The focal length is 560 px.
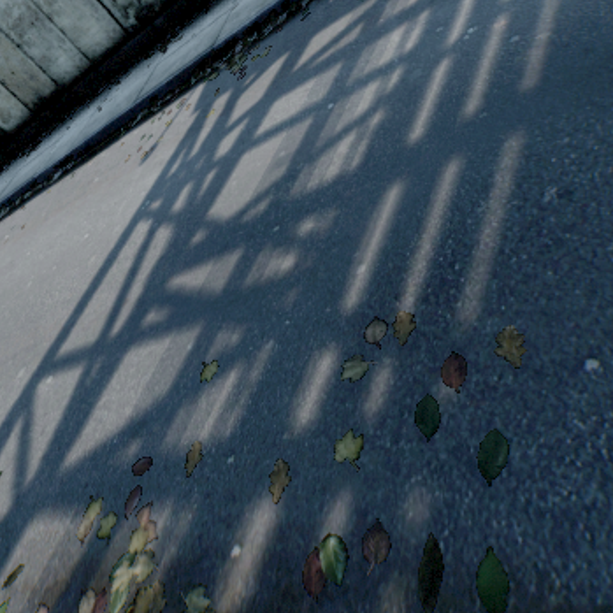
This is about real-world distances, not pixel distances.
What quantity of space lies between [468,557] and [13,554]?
2.85 m

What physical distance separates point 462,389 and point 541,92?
1.83 meters

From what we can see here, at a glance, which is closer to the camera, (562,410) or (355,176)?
(562,410)

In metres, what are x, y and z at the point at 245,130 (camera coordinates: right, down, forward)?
(-0.63, -1.79, 5.48)

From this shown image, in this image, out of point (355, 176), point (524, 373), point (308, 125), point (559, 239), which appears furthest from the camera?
point (308, 125)

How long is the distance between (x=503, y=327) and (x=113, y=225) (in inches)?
192

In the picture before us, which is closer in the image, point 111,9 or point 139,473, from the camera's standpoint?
point 139,473

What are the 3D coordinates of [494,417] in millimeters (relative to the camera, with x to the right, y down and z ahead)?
(668, 386, 2249)

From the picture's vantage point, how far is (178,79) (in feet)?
26.7

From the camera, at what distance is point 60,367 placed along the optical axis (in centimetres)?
469

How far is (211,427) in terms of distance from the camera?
3.11 metres

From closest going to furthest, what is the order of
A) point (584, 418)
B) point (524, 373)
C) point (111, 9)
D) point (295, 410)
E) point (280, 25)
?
1. point (584, 418)
2. point (524, 373)
3. point (295, 410)
4. point (280, 25)
5. point (111, 9)

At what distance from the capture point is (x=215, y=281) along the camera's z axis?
158 inches

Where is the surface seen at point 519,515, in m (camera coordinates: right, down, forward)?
(0.66, 0.65, 2.01)

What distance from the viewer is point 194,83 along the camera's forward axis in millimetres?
7881

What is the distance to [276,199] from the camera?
4.22 meters

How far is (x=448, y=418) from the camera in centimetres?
235

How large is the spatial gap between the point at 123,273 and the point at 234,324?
2.05 metres

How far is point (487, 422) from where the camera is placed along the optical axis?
2252mm

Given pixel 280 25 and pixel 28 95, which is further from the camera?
pixel 28 95

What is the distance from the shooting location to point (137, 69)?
10520 millimetres

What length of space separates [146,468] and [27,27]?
11384 millimetres

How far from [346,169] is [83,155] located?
737 cm
